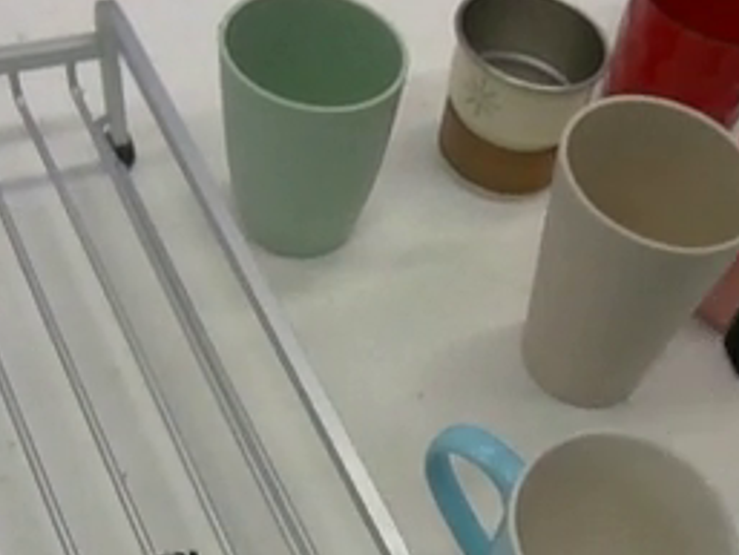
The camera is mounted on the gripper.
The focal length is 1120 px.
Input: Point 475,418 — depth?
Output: 50.9 cm
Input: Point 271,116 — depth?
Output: 48.4 cm
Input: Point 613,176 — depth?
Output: 49.3 cm
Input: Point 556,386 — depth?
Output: 51.5 cm
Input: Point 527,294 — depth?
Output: 56.1 cm
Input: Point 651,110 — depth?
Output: 47.3 cm
